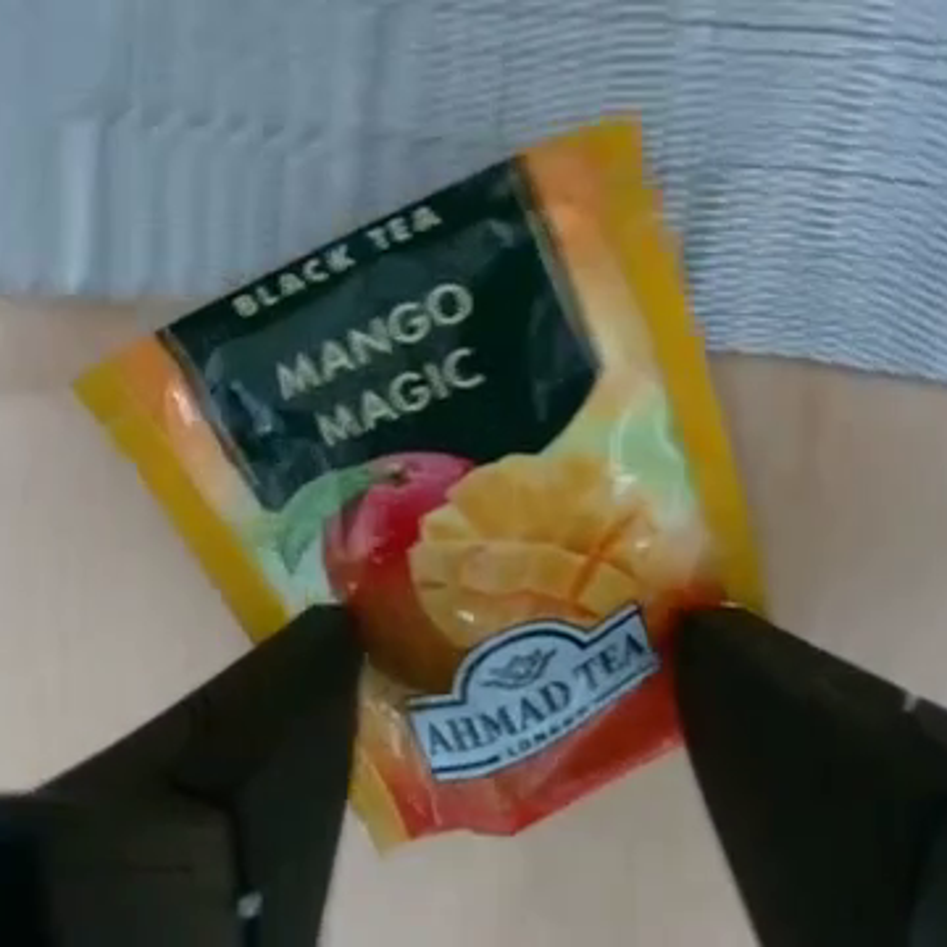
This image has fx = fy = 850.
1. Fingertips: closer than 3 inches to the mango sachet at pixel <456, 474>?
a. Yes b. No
a
